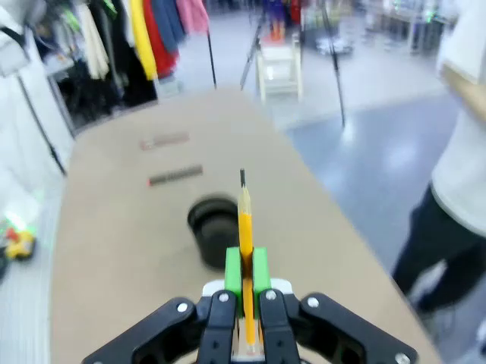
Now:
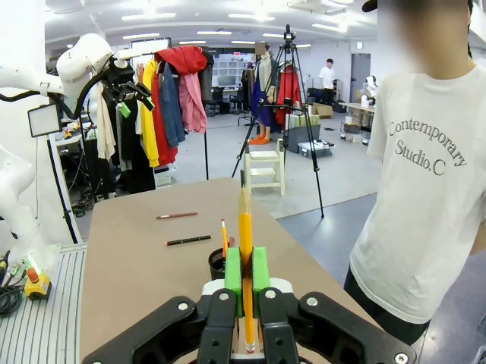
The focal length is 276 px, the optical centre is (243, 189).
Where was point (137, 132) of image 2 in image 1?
[129, 45]
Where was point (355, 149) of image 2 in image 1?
[377, 49]
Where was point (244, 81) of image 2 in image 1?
out of view
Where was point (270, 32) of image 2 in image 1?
out of view
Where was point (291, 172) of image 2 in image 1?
[309, 73]
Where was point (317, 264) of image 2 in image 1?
[340, 208]
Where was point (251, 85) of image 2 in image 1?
out of view
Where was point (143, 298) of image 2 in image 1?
[119, 262]
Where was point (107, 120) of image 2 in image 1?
[96, 37]
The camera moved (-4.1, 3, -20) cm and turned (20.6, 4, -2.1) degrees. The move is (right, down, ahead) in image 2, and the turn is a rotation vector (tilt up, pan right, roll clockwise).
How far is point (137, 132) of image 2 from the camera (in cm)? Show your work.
Match in image 1: (129, 45)
Lens distortion: too large to triangulate
Estimated depth ≈ 187.6 cm
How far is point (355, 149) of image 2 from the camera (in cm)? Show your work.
Match in image 1: (377, 49)
Lens distortion: too large to triangulate
Estimated depth ≈ 464.9 cm
